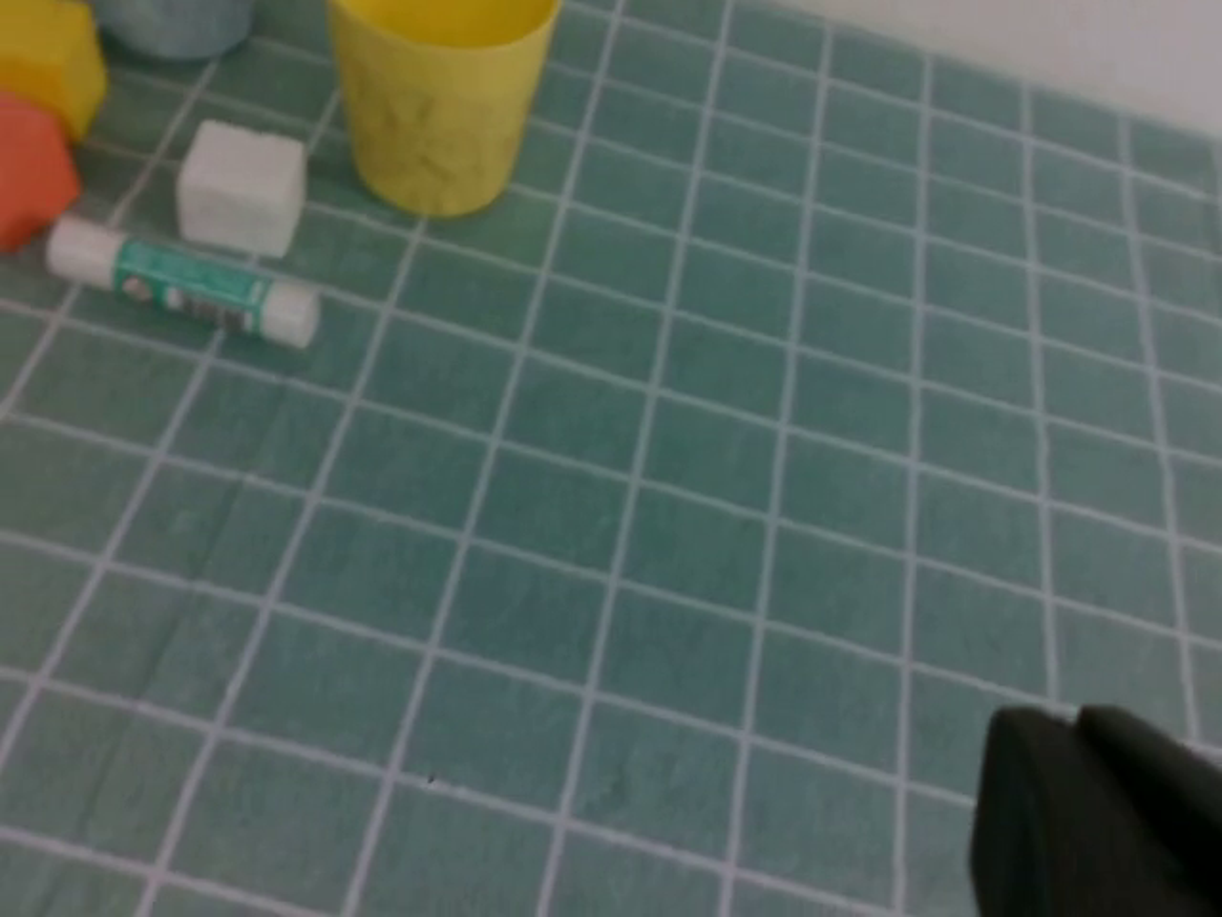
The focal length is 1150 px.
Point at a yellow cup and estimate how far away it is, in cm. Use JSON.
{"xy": [442, 96], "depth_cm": 38.2}
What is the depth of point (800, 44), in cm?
56.2
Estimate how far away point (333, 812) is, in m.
0.317
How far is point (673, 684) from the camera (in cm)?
35.9
